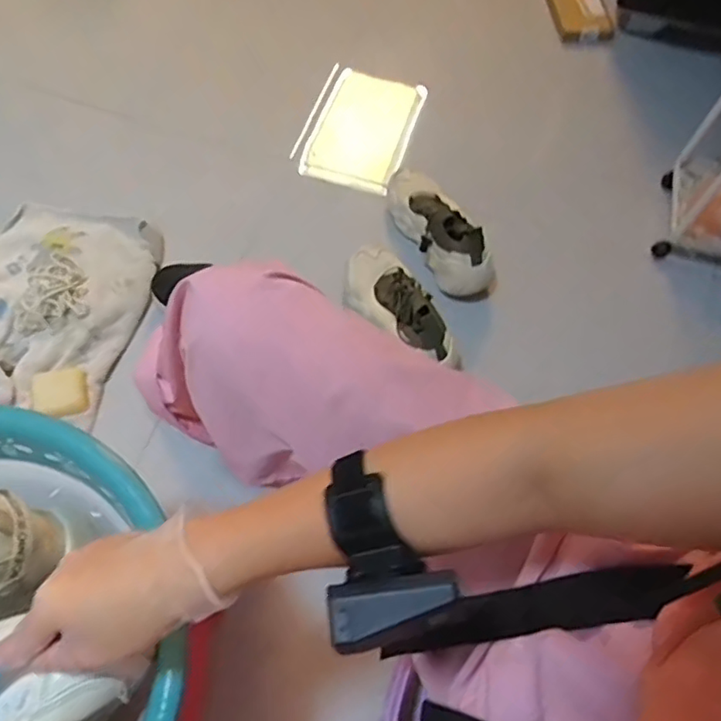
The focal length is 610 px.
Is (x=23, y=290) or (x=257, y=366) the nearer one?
(x=257, y=366)

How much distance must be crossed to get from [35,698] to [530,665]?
0.316 meters

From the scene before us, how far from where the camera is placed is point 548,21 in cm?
138.5

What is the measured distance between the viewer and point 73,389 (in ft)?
2.957

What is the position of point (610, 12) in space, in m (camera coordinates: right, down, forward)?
(0.541, -0.755, 1.338)

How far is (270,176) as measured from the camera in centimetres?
187.0

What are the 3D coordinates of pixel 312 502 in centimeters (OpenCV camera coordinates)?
(-2.7, 7.9, 34.3)

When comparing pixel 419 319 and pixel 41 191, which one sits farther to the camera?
pixel 41 191

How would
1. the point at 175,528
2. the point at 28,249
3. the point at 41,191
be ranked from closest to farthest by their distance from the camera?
the point at 175,528, the point at 28,249, the point at 41,191

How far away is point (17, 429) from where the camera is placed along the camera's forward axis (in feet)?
1.633

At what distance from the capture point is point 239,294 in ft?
1.414

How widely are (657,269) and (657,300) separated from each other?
2.33 inches

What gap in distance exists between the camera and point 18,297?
0.935m

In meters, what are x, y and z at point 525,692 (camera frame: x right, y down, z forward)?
(0.101, 0.203, 0.383)

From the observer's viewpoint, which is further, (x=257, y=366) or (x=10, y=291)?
(x=10, y=291)

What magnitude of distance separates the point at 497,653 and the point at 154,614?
0.734 feet

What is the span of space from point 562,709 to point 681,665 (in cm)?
14.7

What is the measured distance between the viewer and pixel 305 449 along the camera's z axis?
46.6cm

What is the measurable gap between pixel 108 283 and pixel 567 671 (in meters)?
0.875

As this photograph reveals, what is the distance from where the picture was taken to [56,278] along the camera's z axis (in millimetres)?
939

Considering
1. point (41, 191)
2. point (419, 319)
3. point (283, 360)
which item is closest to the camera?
point (283, 360)

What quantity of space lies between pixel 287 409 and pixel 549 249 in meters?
1.345

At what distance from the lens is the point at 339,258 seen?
5.821 feet
